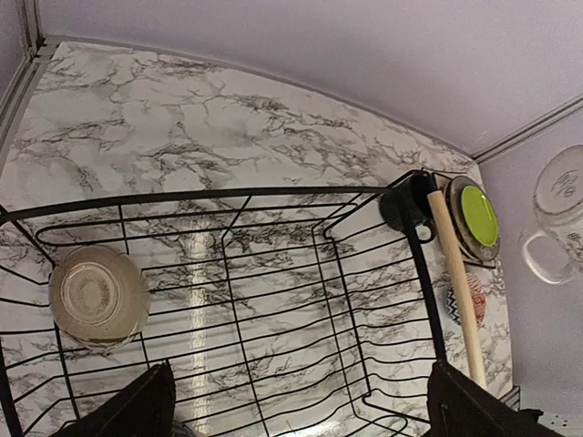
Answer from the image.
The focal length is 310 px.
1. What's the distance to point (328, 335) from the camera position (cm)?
43 centimetres
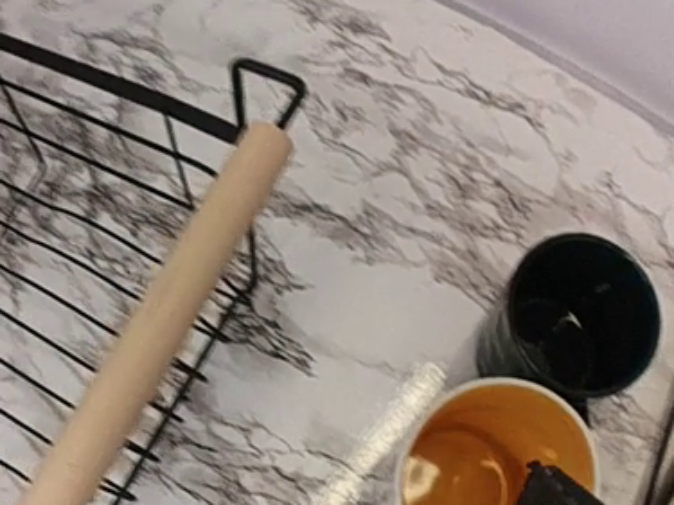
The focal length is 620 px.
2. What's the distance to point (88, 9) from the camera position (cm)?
50 centimetres
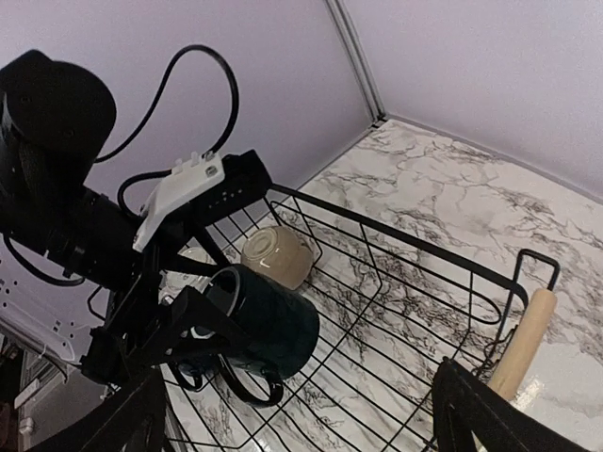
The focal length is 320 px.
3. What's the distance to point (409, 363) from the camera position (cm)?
35 centimetres
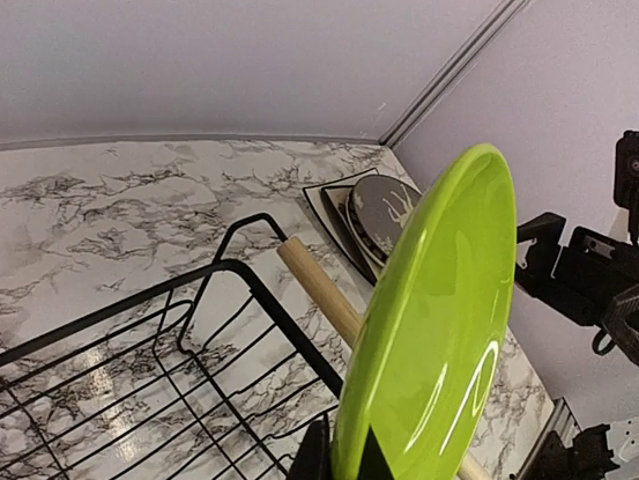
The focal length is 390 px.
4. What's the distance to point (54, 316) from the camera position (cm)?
32 centimetres
